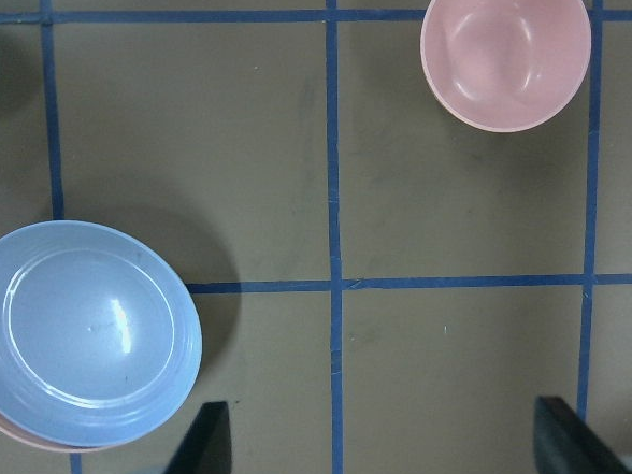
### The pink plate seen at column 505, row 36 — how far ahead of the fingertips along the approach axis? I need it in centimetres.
For the fingertips to be even with the pink plate seen at column 505, row 36, the arm must advance 29.9 centimeters.

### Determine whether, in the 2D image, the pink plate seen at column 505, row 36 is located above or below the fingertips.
The pink plate seen at column 505, row 36 appears above the fingertips in the 2D image.

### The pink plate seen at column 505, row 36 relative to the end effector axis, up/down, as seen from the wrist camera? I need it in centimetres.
In the gripper frame, the vertical correction needed to align with the pink plate seen at column 505, row 36 is 20.3 centimeters up.

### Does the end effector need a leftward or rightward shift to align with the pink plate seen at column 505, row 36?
Horizontally, the pink plate seen at column 505, row 36 is offset from the gripper to the right.

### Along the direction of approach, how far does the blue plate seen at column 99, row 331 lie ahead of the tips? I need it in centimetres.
The fingertips would draw level with the blue plate seen at column 99, row 331 after a forward move of 29.0 centimeters.

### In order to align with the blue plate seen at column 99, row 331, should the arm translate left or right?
Relative to my fingers, the blue plate seen at column 99, row 331 is on my left.

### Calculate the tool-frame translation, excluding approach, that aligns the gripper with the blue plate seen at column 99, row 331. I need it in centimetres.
The alignment correction needed for the blue plate seen at column 99, row 331 in the gripper's own frame is 23.5 centimeters left and 6.2 centimeters down.

